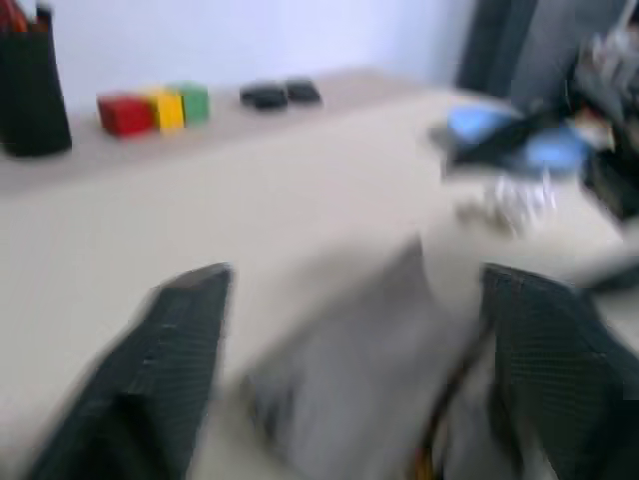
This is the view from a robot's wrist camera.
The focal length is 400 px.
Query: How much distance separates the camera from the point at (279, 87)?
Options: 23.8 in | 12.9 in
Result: 23.8 in
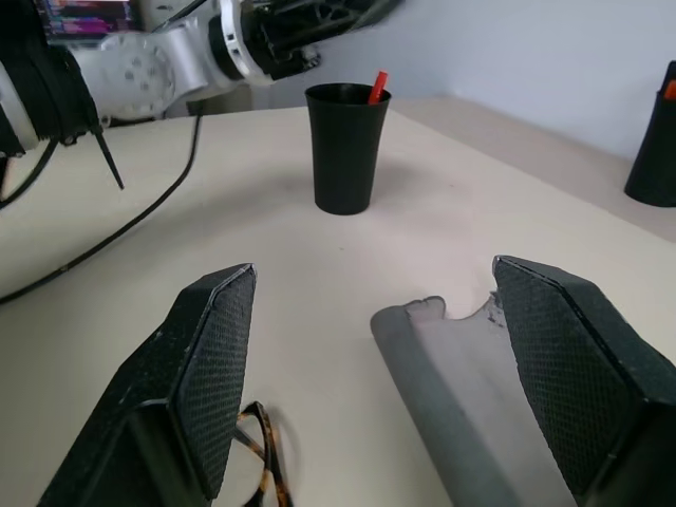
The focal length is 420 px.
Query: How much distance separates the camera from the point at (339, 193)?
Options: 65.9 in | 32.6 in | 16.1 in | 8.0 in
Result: 16.1 in
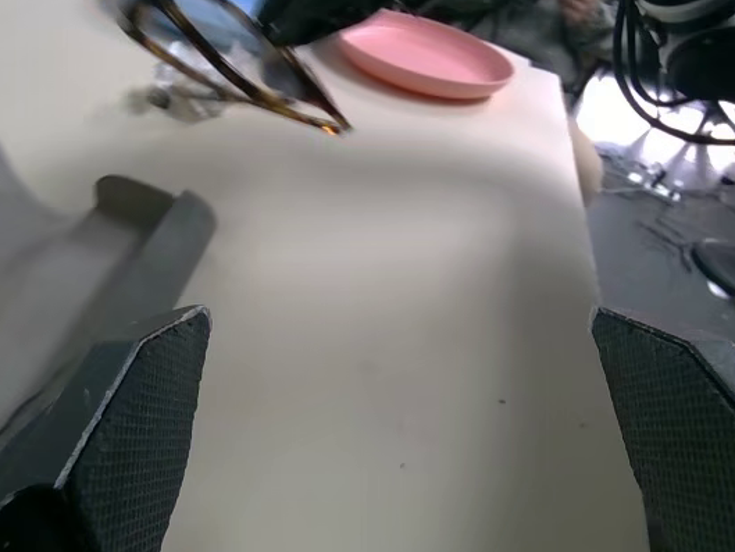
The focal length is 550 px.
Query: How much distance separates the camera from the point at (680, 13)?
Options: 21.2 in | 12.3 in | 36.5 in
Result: 12.3 in
